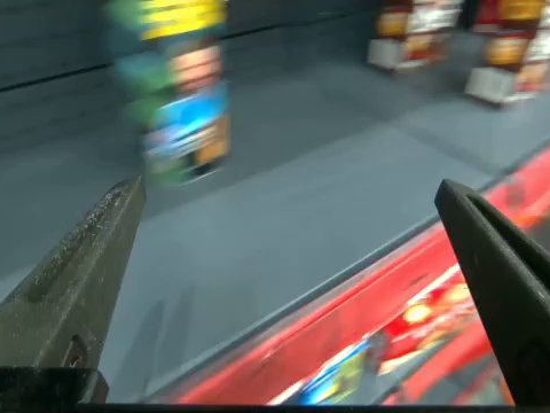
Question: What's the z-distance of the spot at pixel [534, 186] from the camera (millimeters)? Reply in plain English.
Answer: Measured from the camera, the spot at pixel [534, 186] is 321 millimetres away.

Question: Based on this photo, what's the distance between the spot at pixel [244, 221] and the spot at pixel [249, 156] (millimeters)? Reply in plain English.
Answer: In the real scene, the spot at pixel [244, 221] and the spot at pixel [249, 156] are separated by 80 millimetres, point to point.

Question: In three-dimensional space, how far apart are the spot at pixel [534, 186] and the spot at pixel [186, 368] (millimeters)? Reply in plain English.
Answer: Straight-line distance, the spot at pixel [534, 186] to the spot at pixel [186, 368]: 312 millimetres.

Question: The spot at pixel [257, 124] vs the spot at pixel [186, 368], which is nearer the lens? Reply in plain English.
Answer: Between the spot at pixel [257, 124] and the spot at pixel [186, 368], the lens is nearest to the spot at pixel [186, 368].

